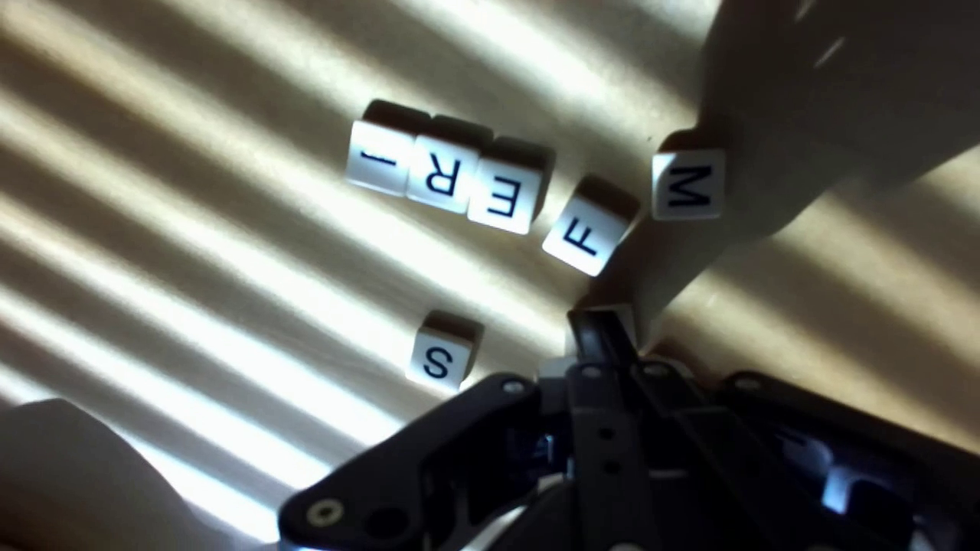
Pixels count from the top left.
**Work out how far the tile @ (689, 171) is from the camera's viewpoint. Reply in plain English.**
Estimated at 15.0 centimeters.

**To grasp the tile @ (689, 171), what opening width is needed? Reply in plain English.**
Somewhere near 1.9 centimeters.

